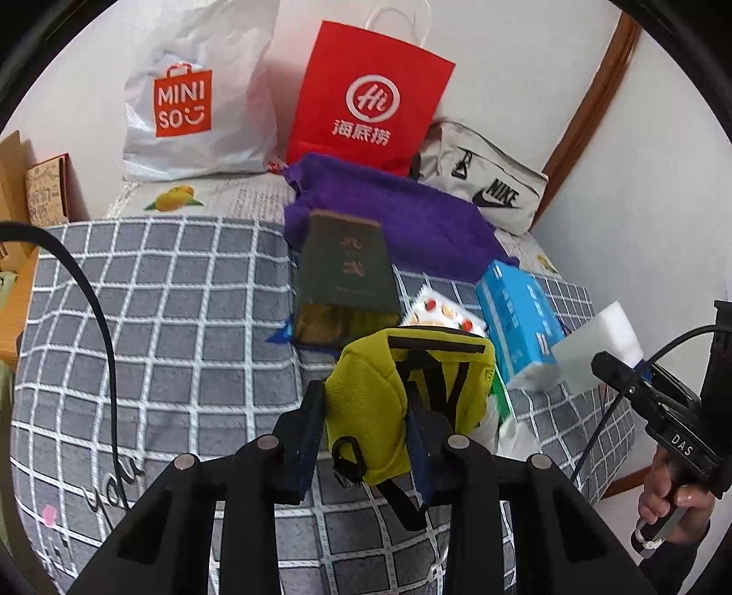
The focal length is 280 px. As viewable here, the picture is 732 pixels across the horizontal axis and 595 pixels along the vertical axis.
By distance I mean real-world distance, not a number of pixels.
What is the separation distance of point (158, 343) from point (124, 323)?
46mm

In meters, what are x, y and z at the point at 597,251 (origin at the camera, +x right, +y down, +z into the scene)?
(0.651, -0.184, 0.556)

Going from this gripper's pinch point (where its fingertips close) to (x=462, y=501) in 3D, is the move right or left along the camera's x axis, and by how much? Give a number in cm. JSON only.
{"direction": "right", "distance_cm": 2.4}

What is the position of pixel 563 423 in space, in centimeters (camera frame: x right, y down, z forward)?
(25.9, 13.5, 27.4)

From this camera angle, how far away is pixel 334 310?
20.1cm

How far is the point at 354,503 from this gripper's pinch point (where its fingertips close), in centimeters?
10.3

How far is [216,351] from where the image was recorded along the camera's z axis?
207mm

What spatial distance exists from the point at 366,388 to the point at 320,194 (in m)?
0.35

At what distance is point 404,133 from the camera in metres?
0.41

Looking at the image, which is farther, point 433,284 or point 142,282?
point 433,284

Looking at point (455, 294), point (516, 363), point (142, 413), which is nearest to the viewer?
point (142, 413)

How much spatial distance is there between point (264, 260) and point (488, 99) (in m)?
0.64

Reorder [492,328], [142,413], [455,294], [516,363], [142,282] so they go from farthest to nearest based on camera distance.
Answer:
[455,294] → [492,328] → [516,363] → [142,282] → [142,413]

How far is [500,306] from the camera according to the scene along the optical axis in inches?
12.30

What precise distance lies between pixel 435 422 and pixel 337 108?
0.46 metres

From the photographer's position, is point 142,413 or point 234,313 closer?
point 142,413

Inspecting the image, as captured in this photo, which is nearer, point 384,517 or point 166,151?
point 384,517

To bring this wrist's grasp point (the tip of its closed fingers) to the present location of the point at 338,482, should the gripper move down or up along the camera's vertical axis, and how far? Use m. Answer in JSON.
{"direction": "down", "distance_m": 0.080}

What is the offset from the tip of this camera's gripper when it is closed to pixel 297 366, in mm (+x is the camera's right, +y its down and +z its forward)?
(-51, 4, 88)

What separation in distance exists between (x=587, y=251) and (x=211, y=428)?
0.89m

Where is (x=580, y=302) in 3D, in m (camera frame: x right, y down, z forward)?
(0.492, -0.036, 0.491)

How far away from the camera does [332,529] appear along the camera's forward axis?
152mm

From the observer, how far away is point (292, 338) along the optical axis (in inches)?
9.02

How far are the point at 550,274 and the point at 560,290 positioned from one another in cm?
7.0

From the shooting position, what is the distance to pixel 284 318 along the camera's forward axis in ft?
0.81

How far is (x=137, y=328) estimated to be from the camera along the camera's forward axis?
7.42 inches

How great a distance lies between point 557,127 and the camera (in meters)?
0.52
